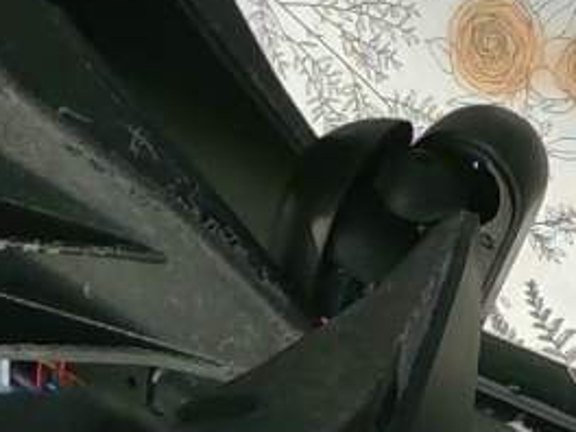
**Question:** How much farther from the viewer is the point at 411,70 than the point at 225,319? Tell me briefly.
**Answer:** By about 20.3 cm.

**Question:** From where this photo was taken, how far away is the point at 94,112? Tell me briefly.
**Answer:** That's 14.6 cm.

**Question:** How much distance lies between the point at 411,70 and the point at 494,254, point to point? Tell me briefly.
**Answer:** That's roughly 21.8 cm.

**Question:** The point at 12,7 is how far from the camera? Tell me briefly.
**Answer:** The point at 12,7 sits about 13.8 cm away.

